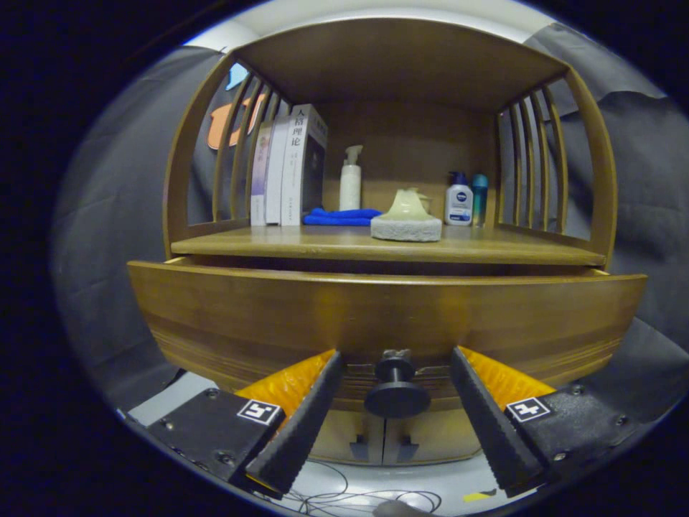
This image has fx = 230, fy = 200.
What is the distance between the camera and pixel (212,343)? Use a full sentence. In this image, the depth of pixel (212,343) is roughly 16.8 cm.
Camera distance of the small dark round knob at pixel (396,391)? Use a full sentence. From the lens, the small dark round knob at pixel (396,391) is about 9.8 cm away.
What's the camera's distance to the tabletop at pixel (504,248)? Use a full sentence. The tabletop at pixel (504,248) is at a depth of 18.7 cm.
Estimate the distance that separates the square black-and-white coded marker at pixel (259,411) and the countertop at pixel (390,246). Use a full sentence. Measured in 3D, the distance from the square black-and-white coded marker at pixel (259,411) to the countertop at pixel (390,246) is 16.4 cm.
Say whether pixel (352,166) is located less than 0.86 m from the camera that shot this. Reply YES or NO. YES
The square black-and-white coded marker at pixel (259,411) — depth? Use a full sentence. In this image, the depth of the square black-and-white coded marker at pixel (259,411) is roughly 6.7 cm.
